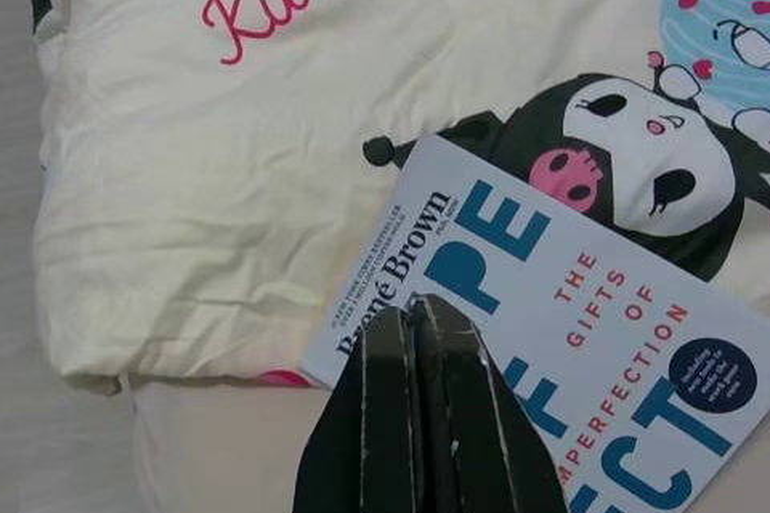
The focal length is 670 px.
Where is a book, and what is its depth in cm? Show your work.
Position in the image: (568, 367)
Edges: (365, 250), (725, 464)
Apparent span = sqrt((725 - 365)**2 + (464 - 250)**2) = 419 px
Actual span ~ 19.0 cm
Depth = focal length * actual span / apparent span = 670 * 19.0 / 419 = 30.4 cm
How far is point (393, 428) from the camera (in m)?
0.076
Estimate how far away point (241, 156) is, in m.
0.368
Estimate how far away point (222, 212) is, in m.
0.358
